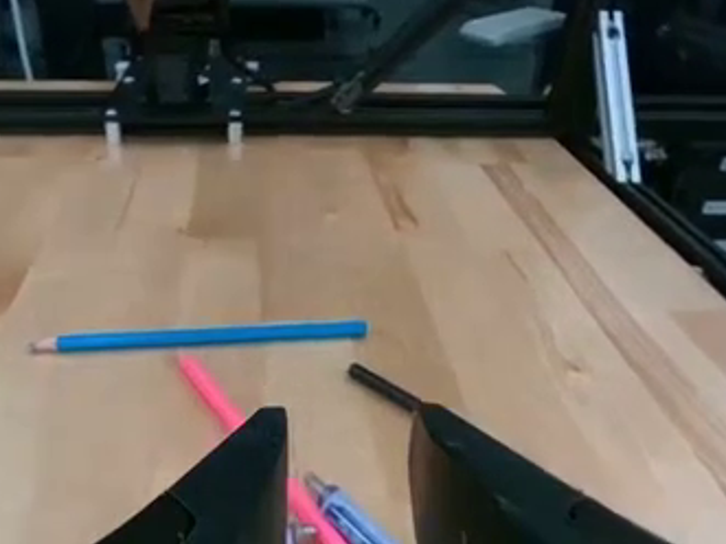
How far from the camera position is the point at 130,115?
0.610m

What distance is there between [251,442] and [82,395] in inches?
10.07

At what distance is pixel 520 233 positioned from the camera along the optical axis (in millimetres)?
505

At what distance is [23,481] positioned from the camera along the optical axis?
26.5 centimetres

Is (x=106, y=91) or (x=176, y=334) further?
(x=106, y=91)

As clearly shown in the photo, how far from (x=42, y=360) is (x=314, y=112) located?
0.378 m

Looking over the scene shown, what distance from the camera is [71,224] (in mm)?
461

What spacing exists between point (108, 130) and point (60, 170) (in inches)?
2.82

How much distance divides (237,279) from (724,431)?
0.857 feet

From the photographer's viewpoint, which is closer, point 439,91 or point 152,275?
point 152,275

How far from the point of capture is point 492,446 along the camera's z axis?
9.0 cm

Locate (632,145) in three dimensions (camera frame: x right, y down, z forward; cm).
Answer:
(21.4, -10.0, 60.3)

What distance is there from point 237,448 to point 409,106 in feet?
2.039

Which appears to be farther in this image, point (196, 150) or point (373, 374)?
point (196, 150)

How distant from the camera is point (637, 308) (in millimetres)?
430

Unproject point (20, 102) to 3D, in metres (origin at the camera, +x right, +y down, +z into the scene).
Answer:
(-0.316, -0.157, 0.634)

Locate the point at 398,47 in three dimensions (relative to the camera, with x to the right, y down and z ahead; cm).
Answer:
(2.7, -18.9, 61.8)

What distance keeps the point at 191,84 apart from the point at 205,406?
387 mm

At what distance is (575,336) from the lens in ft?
1.302

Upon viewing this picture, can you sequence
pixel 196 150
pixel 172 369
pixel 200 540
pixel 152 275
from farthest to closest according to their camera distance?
pixel 196 150, pixel 152 275, pixel 172 369, pixel 200 540

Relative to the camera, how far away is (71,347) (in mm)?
342

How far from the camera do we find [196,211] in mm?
497

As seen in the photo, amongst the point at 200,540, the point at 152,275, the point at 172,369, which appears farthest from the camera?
the point at 152,275
